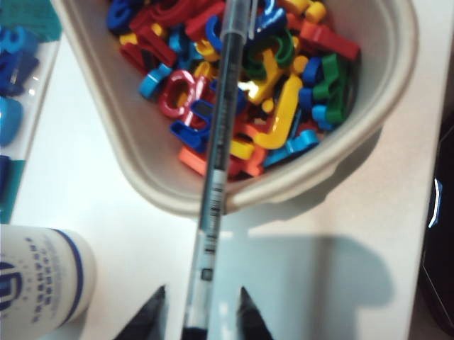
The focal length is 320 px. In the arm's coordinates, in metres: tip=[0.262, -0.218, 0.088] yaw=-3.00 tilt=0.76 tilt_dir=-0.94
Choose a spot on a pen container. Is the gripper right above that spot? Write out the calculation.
Pen container: at (381, 26)
Going straight down, the gripper lands at: (201, 299)
Offset right in the image ≈ 0.052 m
Offset up in the image ≈ 0.089 m
Image right, in the arm's axes = (cos(yaw), sin(yaw)) = (cos(-3.00), sin(-3.00)) = (-0.990, -0.141)
Image up, in the arm's axes = (-sin(yaw), cos(yaw)) = (0.141, -0.990)
Move = offset right × image right + offset up × image up = 0.052 × (-0.990, -0.141) + 0.089 × (0.141, -0.990) = (-0.039, -0.095) m
Target = tip + move = (0.262, -0.218) + (-0.039, -0.095) = (0.223, -0.313) m
Distance to move = √((-0.039)² + (-0.095)²) = 0.103 m
Lined up (within 0.02 m)? 0.103 ≥ 0.02, so no
